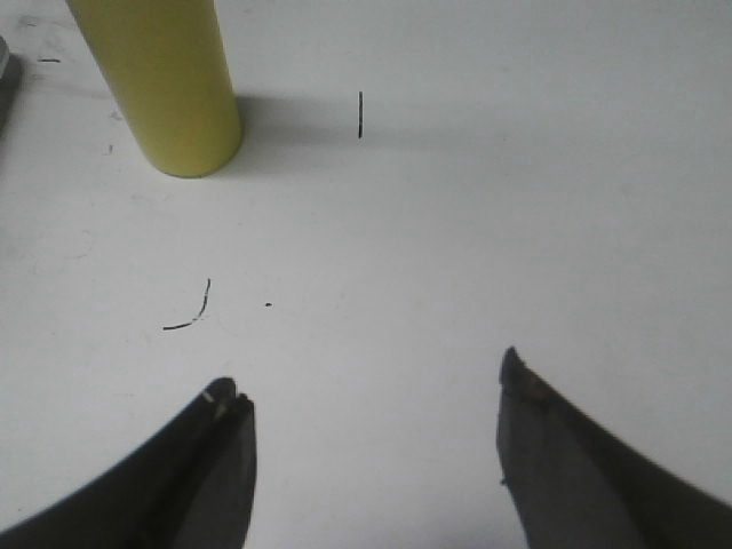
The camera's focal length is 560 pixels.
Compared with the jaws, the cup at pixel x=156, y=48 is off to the left.
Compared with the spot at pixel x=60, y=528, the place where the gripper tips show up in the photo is higher.
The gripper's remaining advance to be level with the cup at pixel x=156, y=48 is 17.0 cm.
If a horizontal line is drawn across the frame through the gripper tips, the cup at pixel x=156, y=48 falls above it.
